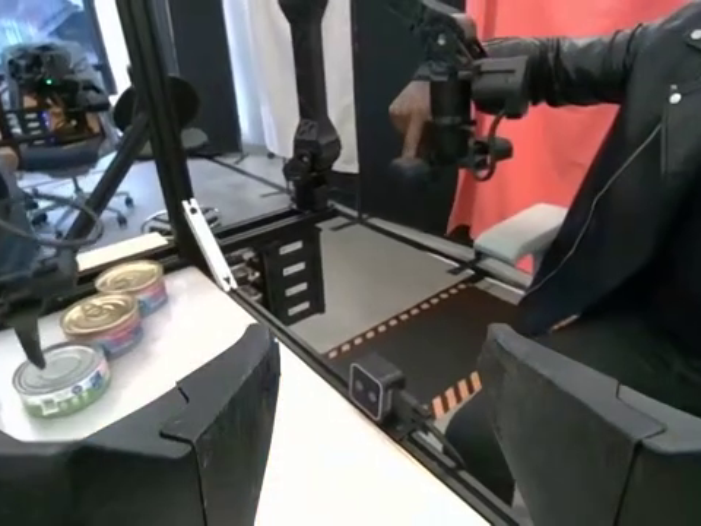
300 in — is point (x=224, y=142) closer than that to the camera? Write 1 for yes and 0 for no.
1

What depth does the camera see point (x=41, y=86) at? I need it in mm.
It's about 2077 mm away.

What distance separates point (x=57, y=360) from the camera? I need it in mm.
491 mm from the camera.

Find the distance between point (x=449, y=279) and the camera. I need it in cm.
Approximately 258.3 cm.

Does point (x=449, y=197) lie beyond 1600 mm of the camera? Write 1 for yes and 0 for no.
1

